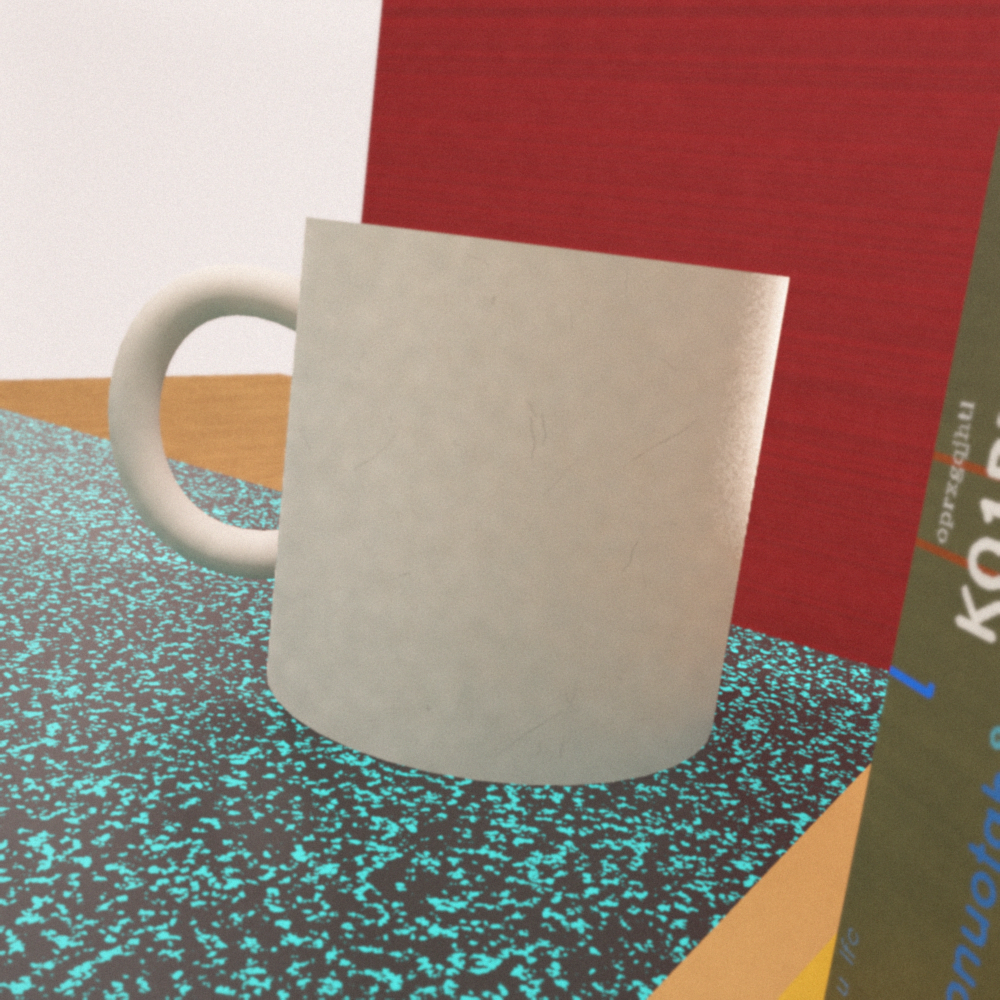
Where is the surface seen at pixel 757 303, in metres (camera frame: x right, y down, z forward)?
(0.043, -0.033, 0.201)

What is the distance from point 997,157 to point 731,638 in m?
0.195

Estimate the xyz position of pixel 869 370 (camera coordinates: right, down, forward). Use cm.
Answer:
(17.2, -6.0, 55.4)

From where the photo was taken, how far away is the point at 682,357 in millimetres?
192

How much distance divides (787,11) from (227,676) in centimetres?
46.0

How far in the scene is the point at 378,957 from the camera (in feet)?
0.487

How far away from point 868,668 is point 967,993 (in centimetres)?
18.1

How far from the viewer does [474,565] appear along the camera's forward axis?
0.634 ft

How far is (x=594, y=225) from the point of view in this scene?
62.8 centimetres

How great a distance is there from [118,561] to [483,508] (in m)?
0.141

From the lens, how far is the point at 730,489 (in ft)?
0.685

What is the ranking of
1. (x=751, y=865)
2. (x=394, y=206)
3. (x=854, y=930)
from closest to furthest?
1. (x=854, y=930)
2. (x=751, y=865)
3. (x=394, y=206)

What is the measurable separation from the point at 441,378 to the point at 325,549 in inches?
1.53

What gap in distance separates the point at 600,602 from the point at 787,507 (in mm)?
407

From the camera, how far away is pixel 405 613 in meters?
0.198

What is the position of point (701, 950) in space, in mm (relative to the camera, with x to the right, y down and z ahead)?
(26, 58, 153)

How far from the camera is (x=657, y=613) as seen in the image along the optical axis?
0.202m

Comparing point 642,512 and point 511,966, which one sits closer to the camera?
point 511,966

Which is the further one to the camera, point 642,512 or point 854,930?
point 642,512

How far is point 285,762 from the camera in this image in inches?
7.81

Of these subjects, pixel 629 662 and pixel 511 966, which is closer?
pixel 511 966

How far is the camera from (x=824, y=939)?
160 millimetres

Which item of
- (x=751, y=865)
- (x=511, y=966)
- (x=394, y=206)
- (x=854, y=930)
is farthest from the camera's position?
(x=394, y=206)
